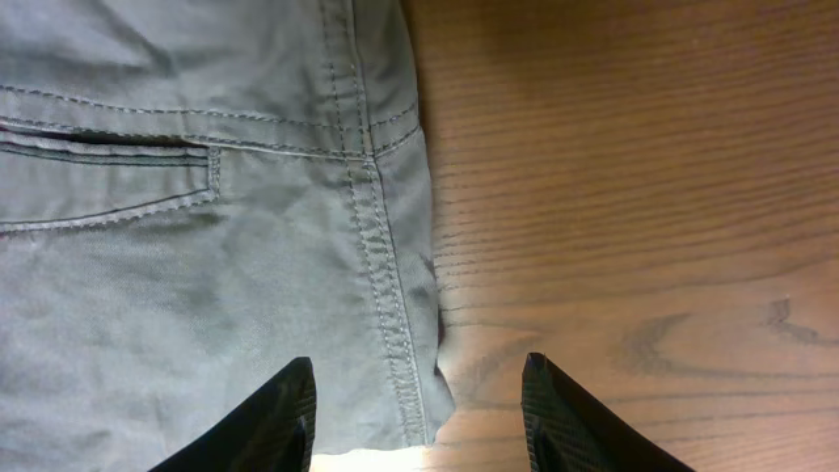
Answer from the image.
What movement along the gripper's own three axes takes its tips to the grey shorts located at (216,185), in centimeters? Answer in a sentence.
Reaching the grey shorts means the fingers travel 7.9 cm to the left, 1.9 cm up and 8.8 cm forward.

